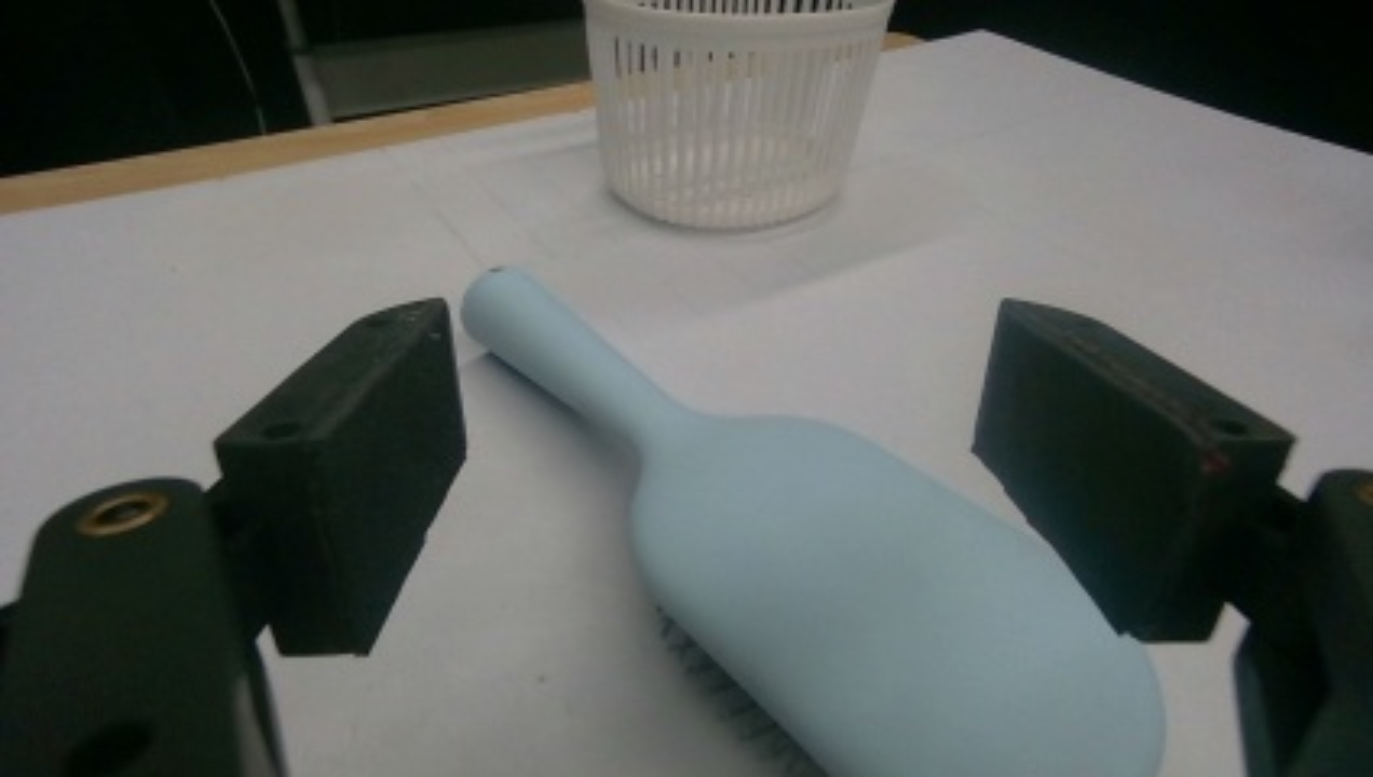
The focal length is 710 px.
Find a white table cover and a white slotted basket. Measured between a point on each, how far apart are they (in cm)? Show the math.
White table cover: at (195, 325), depth ~ 25.9 cm
White slotted basket: at (736, 105), depth ~ 28.5 cm
Gap across the image ~ 22.2 cm
Depth gap = 28.5 - 25.9 = 2.6 cm
Distance = sqrt(gap across the image**2 + depth gap**2) = sqrt(22.2**2 + 2.6**2) = 22.4 cm
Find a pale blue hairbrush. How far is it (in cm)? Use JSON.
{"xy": [840, 597], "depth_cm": 14.2}
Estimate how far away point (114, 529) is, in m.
0.063
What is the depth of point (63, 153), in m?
1.263
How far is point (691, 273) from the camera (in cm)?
30.2
